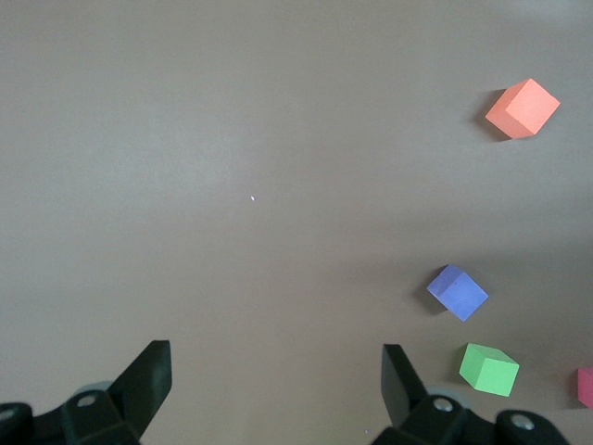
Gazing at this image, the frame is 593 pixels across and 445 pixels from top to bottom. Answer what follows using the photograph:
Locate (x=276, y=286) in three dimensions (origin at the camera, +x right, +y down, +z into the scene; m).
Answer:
(-0.040, 0.107, 0.636)

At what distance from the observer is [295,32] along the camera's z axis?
1.921 feet

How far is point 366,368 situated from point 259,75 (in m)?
0.55

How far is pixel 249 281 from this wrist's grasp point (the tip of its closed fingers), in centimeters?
47.8

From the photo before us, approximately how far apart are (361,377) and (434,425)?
2.000ft

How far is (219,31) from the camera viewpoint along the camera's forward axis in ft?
1.92

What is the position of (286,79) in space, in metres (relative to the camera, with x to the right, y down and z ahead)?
(-0.021, -0.244, 0.594)

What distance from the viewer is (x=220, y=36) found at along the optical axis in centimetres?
58.6

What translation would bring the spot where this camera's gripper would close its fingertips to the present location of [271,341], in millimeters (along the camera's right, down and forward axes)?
(-39, 146, 484)

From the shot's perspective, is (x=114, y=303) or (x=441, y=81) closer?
(x=441, y=81)

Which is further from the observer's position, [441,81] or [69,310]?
[69,310]

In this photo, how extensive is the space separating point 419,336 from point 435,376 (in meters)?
0.08

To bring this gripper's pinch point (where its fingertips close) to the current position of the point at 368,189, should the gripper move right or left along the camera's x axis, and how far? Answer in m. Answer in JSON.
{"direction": "right", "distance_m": 0.128}

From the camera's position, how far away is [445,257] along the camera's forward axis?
2.072 feet

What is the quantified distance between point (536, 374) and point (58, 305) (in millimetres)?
881

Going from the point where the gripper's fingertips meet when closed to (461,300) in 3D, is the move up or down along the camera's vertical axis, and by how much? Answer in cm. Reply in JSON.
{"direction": "down", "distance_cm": 5.8}

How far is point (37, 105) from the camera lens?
59.7 cm

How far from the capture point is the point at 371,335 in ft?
2.12

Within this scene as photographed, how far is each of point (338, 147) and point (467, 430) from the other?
54.4 centimetres

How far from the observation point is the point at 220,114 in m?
0.60

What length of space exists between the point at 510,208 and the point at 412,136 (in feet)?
0.70

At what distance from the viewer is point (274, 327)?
2.116 ft

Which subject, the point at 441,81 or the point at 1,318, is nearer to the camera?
the point at 441,81

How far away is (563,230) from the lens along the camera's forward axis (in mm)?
627

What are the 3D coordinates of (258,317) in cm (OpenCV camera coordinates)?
(-7.2, 16.3, 64.3)
